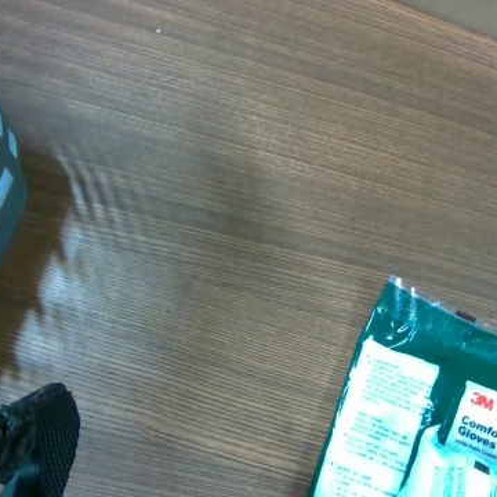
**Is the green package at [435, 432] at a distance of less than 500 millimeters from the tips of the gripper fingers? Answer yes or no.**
Yes.

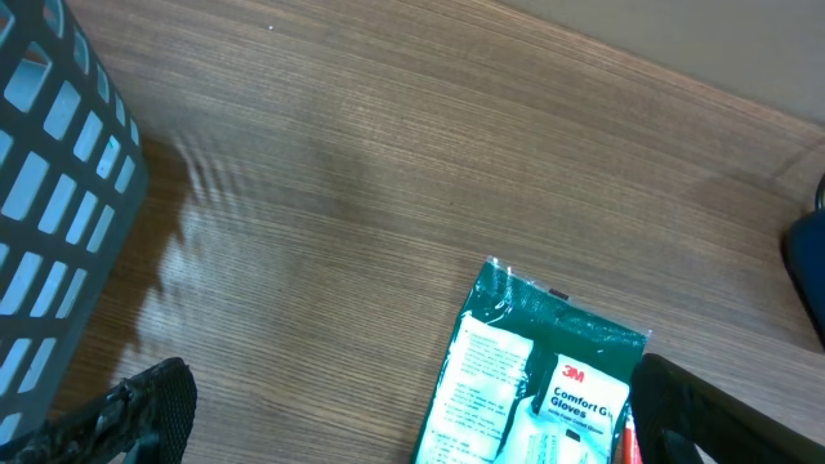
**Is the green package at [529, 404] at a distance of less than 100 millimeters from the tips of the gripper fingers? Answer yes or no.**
No.

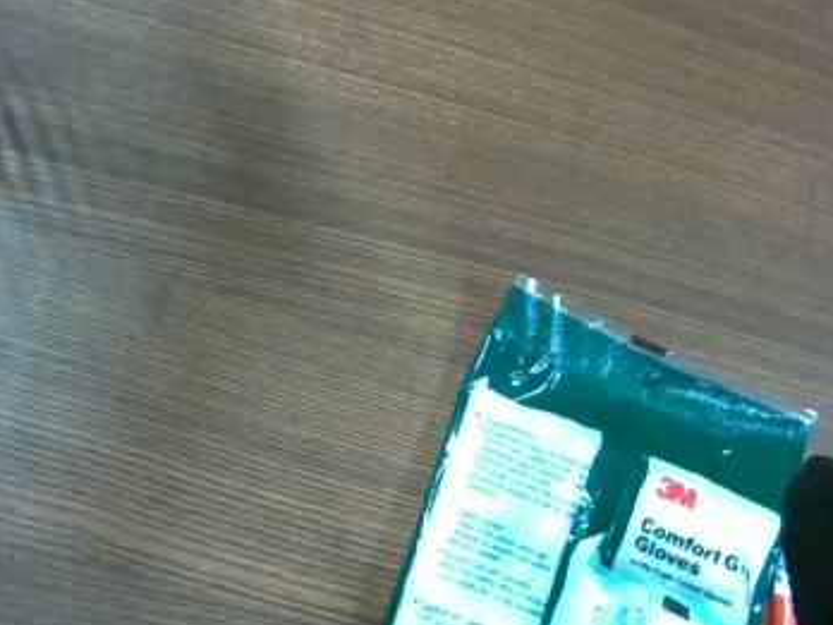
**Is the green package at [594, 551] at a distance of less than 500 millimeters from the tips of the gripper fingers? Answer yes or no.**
Yes.

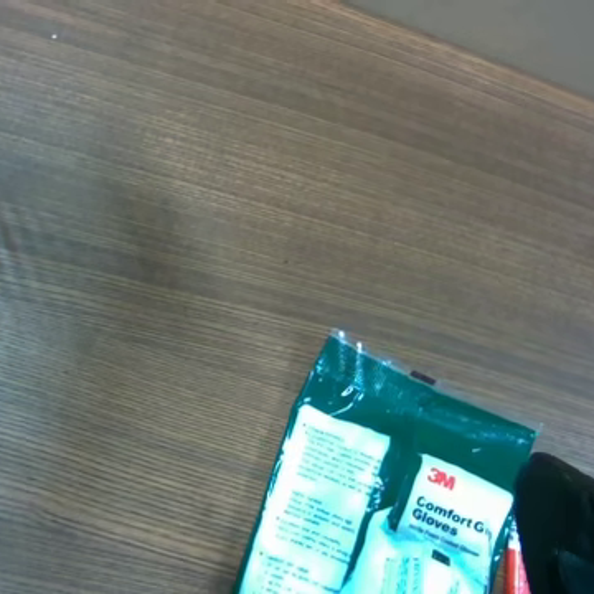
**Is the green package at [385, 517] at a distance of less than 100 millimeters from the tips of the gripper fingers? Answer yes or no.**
No.

